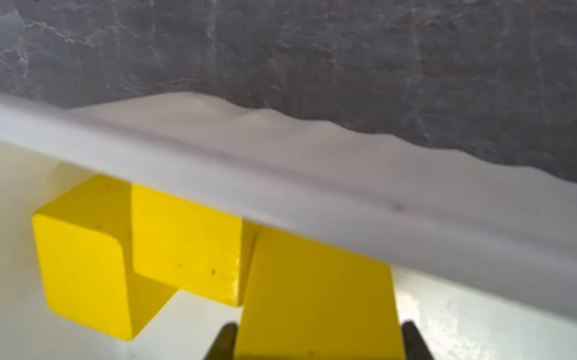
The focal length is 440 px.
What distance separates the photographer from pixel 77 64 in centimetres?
14.7

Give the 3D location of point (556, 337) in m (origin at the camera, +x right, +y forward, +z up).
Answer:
(0.064, 0.109, -0.034)

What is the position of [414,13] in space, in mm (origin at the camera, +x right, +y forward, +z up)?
(30, 100, 37)

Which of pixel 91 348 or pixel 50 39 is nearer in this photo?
pixel 50 39

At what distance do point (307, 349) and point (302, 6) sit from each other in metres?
0.074

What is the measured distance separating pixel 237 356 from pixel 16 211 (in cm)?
7.8

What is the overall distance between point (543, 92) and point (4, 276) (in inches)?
5.76

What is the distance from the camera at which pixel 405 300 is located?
0.401 ft

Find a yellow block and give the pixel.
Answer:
(319, 291)

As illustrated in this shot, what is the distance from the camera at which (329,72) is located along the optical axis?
114 mm

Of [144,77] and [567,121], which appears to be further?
[144,77]

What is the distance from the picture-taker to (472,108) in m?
0.102

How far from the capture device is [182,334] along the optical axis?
162 mm

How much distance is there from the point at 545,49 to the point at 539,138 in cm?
1.9

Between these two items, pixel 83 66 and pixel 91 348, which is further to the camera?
pixel 91 348

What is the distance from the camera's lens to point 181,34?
0.419 ft

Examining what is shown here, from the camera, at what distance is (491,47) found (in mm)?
96

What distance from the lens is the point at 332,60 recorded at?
0.368 ft
